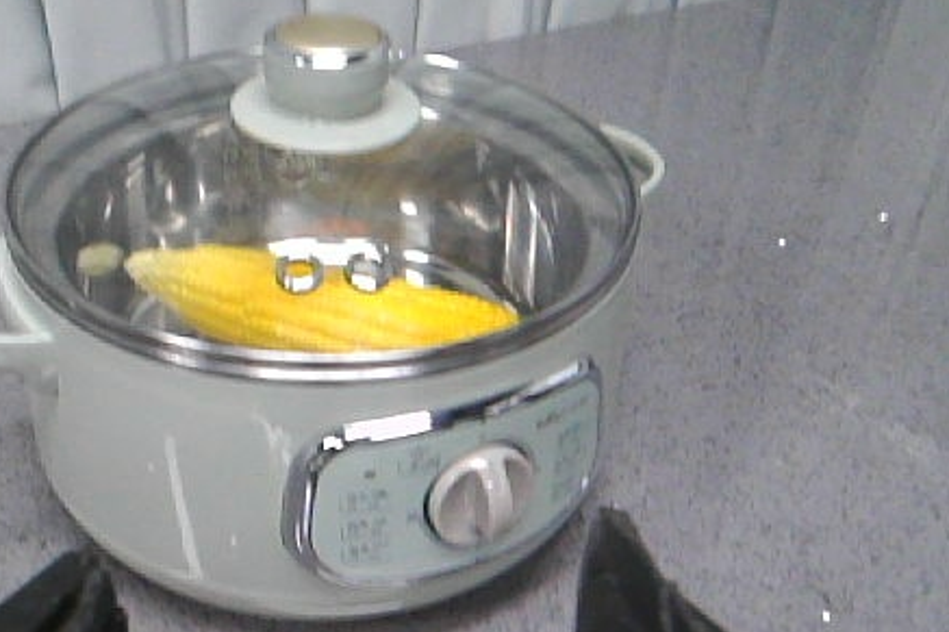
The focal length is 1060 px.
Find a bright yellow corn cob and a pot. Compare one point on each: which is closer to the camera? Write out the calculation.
Bright yellow corn cob: at (224, 289), depth ≈ 43.6 cm
Pot: at (276, 474), depth ≈ 33.6 cm
Comparison: 33.6 < 43.6
Answer: pot
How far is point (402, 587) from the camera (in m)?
0.373
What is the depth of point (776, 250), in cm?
62.9
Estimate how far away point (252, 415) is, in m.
0.325
